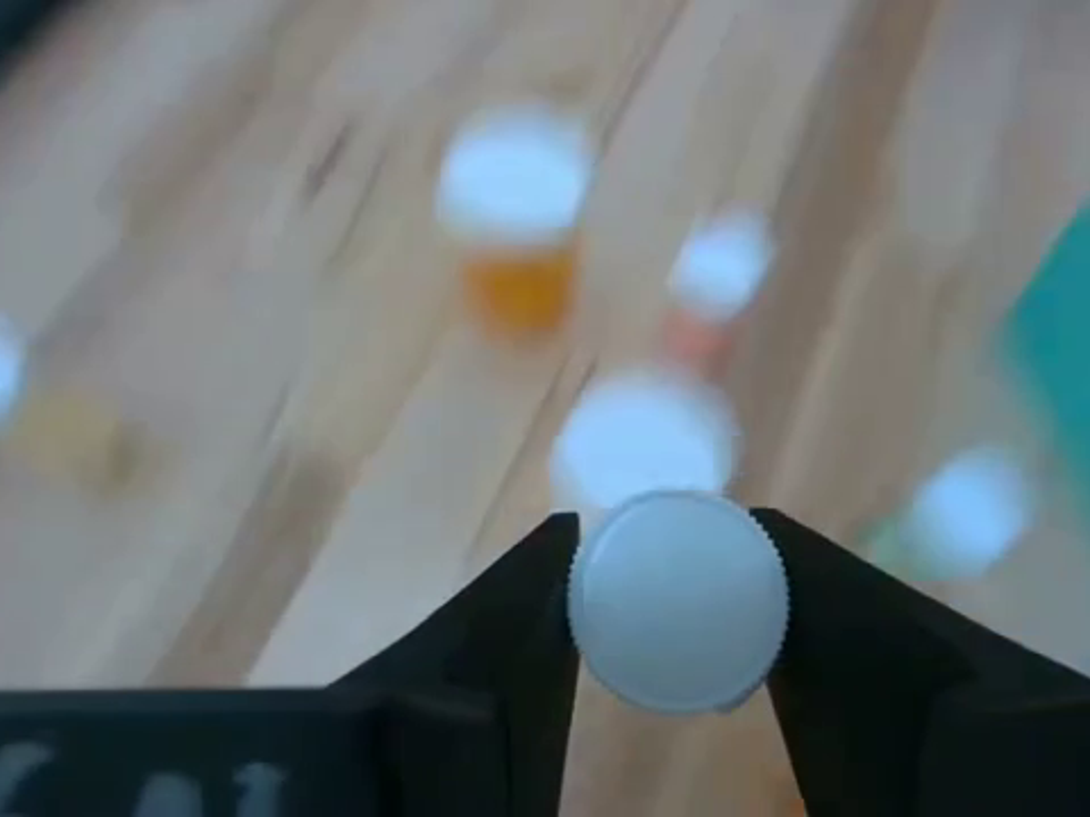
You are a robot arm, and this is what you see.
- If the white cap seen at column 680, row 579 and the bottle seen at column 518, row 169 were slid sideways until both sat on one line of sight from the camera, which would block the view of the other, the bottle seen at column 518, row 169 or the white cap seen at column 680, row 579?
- The white cap
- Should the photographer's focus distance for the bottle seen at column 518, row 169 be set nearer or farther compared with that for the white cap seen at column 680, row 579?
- Farther
